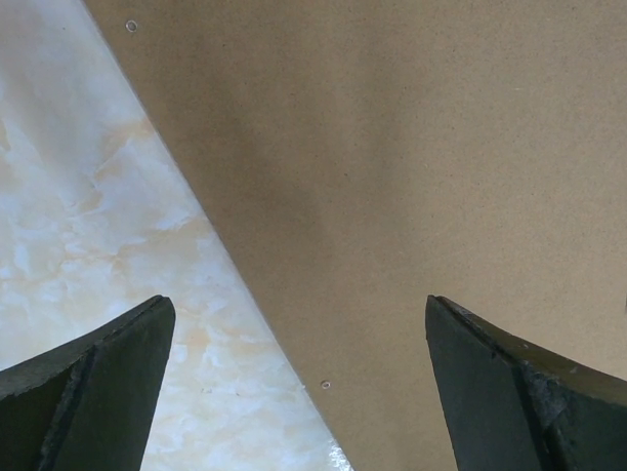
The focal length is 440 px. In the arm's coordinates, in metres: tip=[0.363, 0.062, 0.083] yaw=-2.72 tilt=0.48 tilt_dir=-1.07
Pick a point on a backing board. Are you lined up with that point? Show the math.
Backing board: pixel (471, 155)
Going straight down, the gripper lands at: (303, 234)
Error right in the picture ≈ 0.073 m
Error up in the picture ≈ 0.038 m
Picture right, in the arm's axes = (cos(yaw), sin(yaw)) = (cos(-2.72), sin(-2.72)) = (-0.912, -0.409)
Picture up, in the arm's axes = (-sin(yaw), cos(yaw)) = (0.409, -0.912)
Move = error right × picture right + error up × picture up = 0.073 × (-0.912, -0.409) + 0.038 × (0.409, -0.912) = (-0.051, -0.065) m
New position = tip + move = (0.363, 0.062) + (-0.051, -0.065) = (0.312, -0.003) m
Distance to move = √((-0.051)² + (-0.065)²) = 0.083 m
Lined up (within 0.02 m)? 0.083 ≥ 0.02, so no
